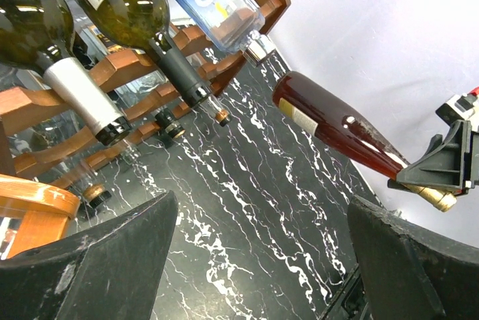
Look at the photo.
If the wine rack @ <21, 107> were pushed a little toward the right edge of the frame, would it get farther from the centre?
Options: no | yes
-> no
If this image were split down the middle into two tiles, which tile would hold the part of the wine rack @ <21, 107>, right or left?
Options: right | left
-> left
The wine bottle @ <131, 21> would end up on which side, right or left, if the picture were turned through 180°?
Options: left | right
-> right
